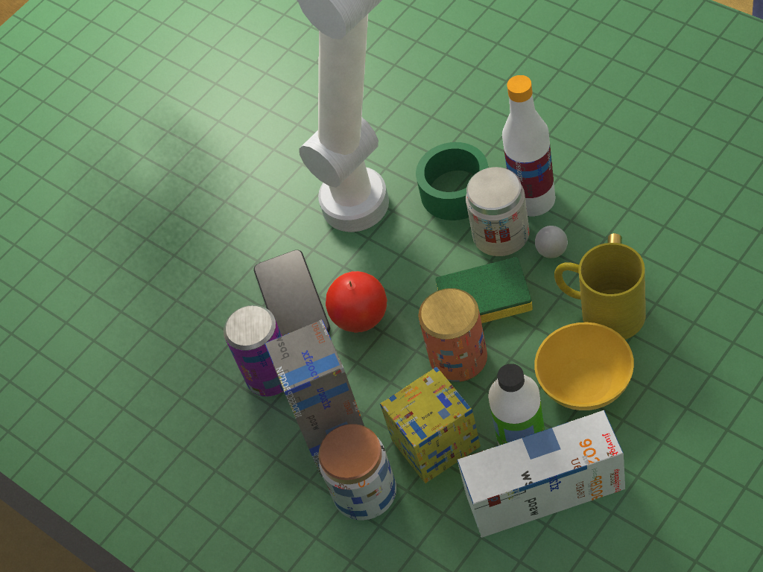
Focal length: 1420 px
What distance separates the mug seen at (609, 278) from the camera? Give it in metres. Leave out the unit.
1.81
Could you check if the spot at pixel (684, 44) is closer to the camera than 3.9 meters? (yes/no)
Yes.
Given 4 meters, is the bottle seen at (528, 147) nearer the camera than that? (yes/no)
Yes.
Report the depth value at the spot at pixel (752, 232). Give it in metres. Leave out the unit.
1.85
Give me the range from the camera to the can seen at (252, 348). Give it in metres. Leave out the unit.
1.73
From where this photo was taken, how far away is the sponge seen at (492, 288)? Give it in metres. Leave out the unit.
1.83
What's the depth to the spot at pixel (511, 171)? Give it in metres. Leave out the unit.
1.84
